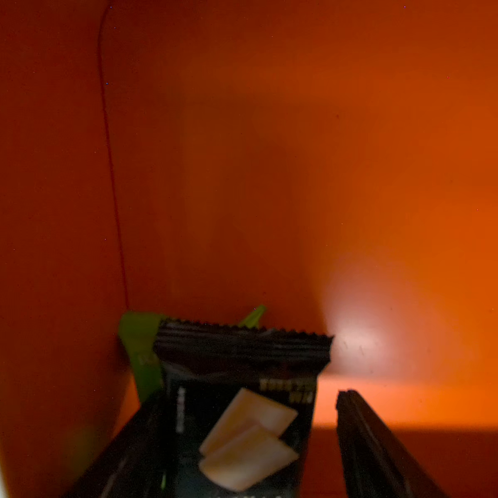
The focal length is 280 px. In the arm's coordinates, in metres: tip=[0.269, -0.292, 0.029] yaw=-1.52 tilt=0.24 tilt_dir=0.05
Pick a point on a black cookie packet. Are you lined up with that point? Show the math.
Black cookie packet: at (240, 387)
Going straight down, the gripper lands at: (255, 402)
Error right in the picture ≈ -0.004 m
Error up in the picture ≈ 0.020 m
Picture right, in the arm's axes = (cos(yaw), sin(yaw)) = (cos(-1.52), sin(-1.52)) = (0.051, -0.999)
Picture up, in the arm's axes = (-sin(yaw), cos(yaw)) = (0.999, 0.051)
Move = error right × picture right + error up × picture up = -0.004 × (0.051, -0.999) + 0.020 × (0.999, 0.051) = (0.020, 0.005) m
Target = tip + move = (0.269, -0.292) + (0.020, 0.005) = (0.289, -0.287) m
Length of the move = √(0.020² + 0.005²) = 0.021 m
Lined up (within 0.02 m)? 0.021 ≥ 0.02, so no
